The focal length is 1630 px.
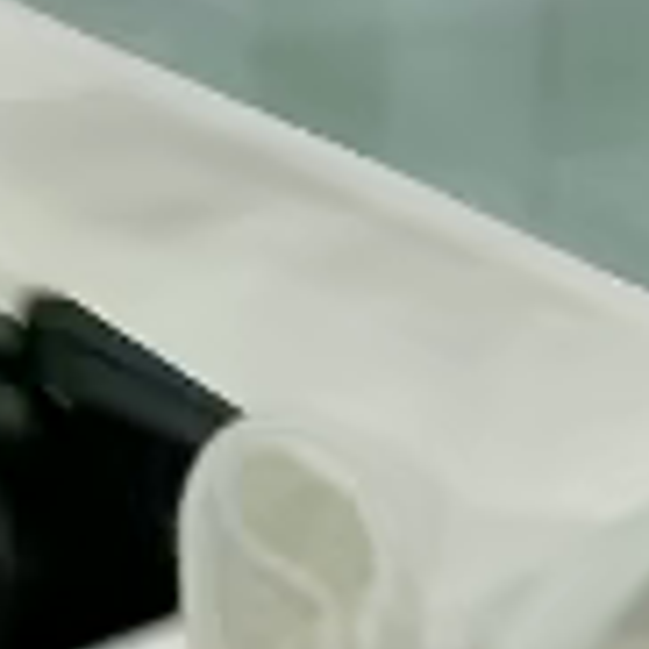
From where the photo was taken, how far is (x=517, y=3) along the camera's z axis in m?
0.44

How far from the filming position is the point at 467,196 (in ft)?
1.43

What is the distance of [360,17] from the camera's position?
18.13 inches

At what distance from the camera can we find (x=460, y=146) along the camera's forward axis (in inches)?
17.36

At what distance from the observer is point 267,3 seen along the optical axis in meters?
0.47

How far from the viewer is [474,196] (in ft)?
1.43

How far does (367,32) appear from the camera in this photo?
458 millimetres

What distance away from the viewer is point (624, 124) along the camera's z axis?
424 millimetres
